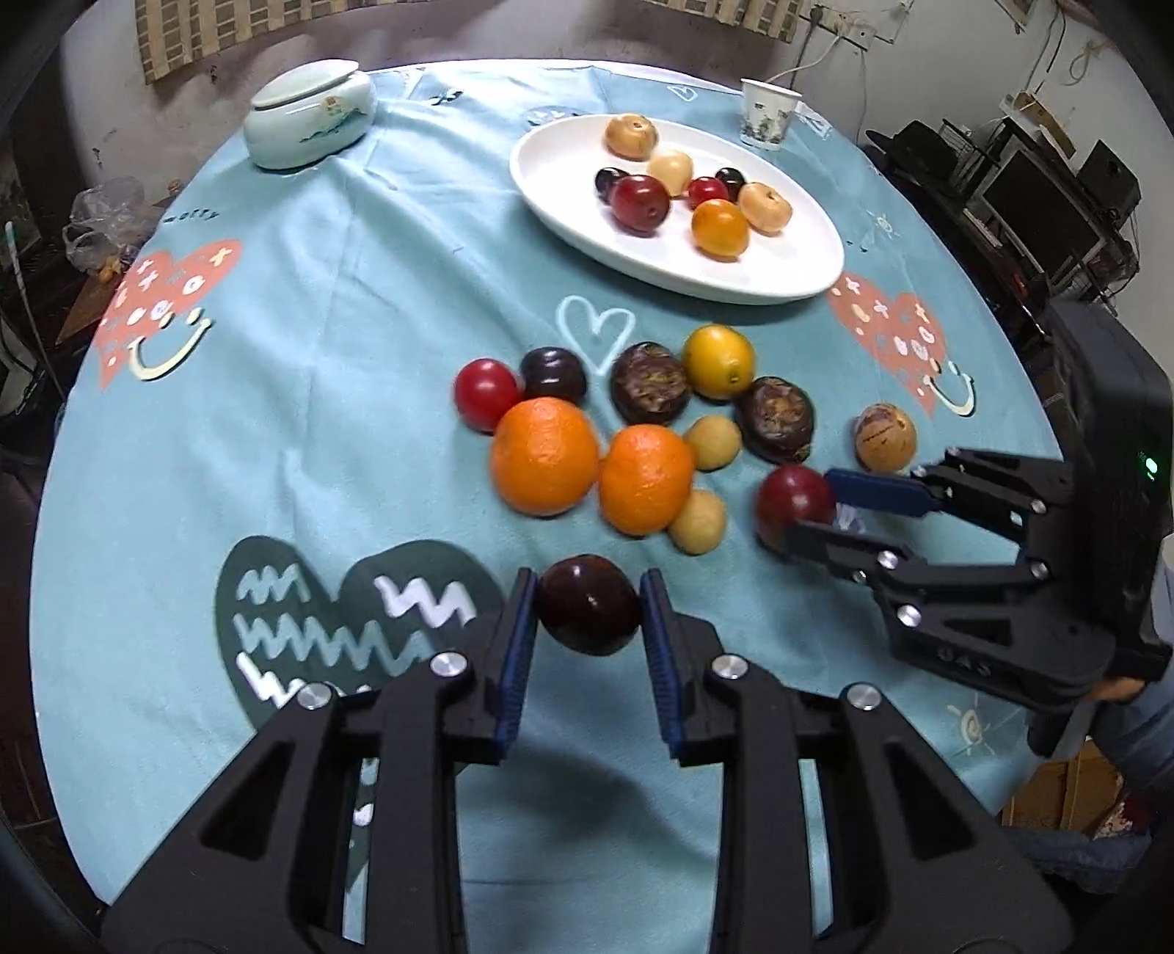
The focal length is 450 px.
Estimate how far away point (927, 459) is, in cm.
24.4
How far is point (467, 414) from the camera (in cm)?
19.1
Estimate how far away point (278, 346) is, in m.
0.201
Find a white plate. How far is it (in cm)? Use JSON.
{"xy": [556, 160], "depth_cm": 29.2}
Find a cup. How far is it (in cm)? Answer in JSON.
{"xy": [768, 107], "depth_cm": 35.3}
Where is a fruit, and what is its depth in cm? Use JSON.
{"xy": [544, 455], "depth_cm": 16.3}
